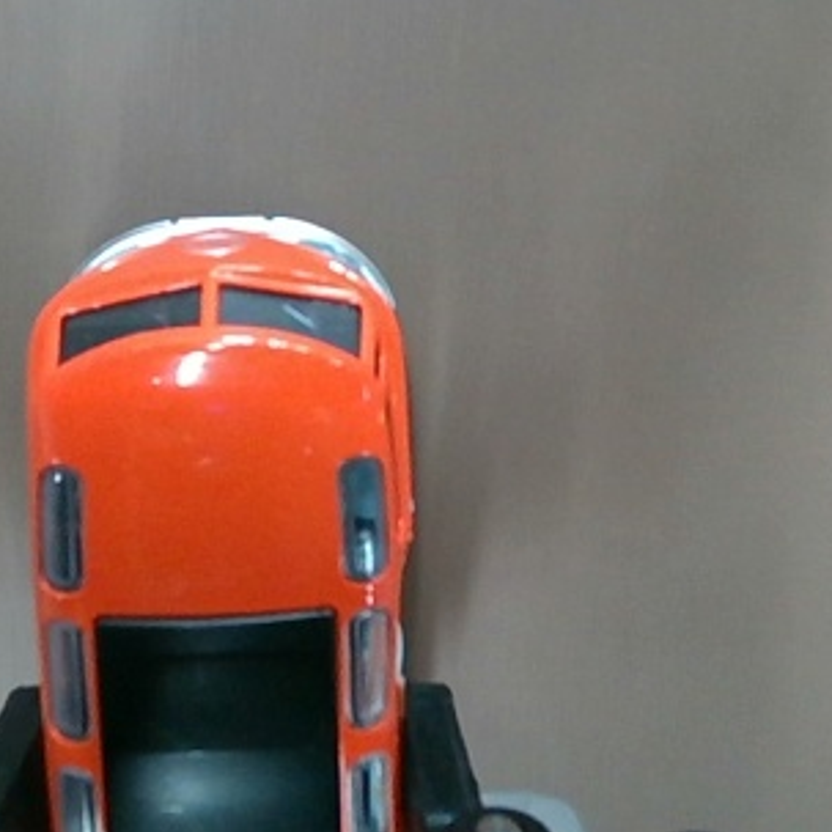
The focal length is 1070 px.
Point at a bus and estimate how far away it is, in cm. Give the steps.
Position in the image: (221, 462)
Opposite edges: (37, 601), (399, 601)
Size in pixels = 399 − 37 = 362 px
Actual size ≈ 4.2 cm
Distance from the camera = focal length × actual size / size in pixels = 1070 × 4.2 / 362 = 12.4 cm
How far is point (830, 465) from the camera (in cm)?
17.0
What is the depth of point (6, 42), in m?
0.157
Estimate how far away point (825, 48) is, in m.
0.162
